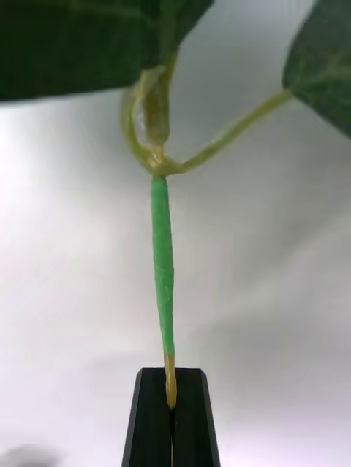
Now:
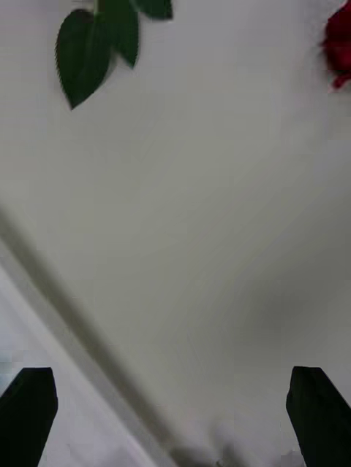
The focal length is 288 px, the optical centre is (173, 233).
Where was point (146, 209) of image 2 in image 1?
out of view
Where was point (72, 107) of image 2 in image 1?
out of view
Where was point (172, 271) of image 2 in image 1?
out of view
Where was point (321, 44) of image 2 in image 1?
out of view
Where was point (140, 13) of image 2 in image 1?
out of view
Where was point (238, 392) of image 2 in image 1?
out of view
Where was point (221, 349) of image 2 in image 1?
out of view
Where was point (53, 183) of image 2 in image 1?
out of view
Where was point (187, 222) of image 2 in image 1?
out of view
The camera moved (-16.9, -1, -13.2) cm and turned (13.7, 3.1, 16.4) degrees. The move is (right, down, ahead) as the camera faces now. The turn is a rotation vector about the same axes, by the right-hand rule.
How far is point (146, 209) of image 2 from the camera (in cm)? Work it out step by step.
Match in image 1: out of view, so can't triangulate
Depth ≈ 26.3 cm
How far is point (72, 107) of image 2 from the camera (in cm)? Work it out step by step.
Match in image 1: out of view, so can't triangulate
Depth ≈ 25.2 cm
